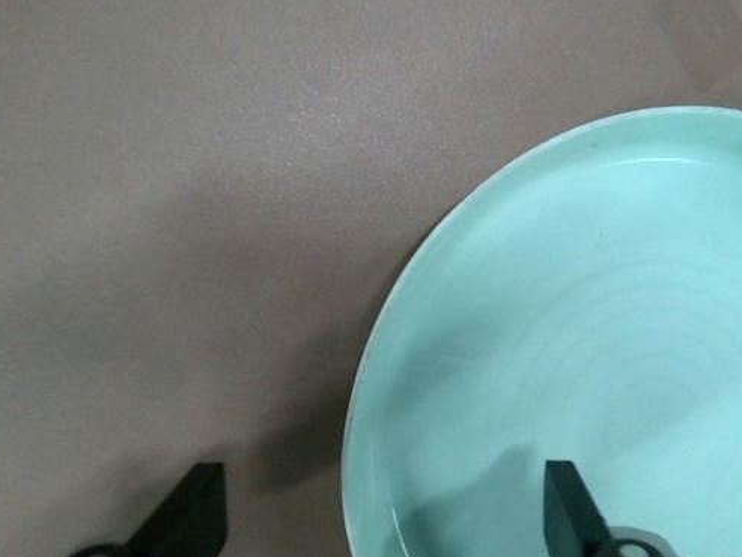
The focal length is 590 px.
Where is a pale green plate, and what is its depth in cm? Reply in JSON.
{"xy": [659, 304], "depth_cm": 16.9}
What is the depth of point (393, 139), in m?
0.156
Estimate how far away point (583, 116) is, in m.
0.164
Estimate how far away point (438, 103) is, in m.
0.157
